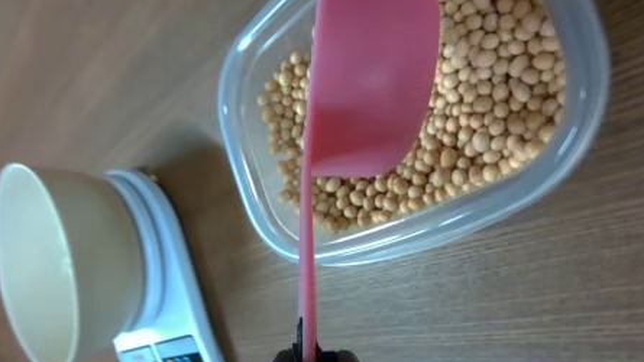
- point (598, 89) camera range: 133 millimetres
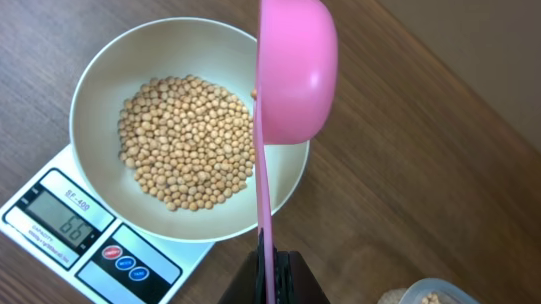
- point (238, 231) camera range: 222 millimetres
